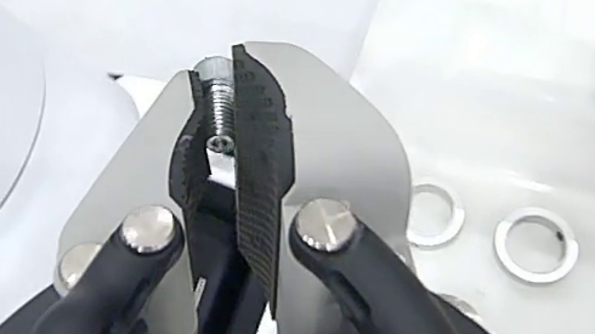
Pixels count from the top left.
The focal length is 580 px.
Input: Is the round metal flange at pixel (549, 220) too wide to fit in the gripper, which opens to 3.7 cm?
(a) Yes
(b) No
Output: a
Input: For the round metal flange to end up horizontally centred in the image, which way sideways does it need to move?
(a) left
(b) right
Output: a
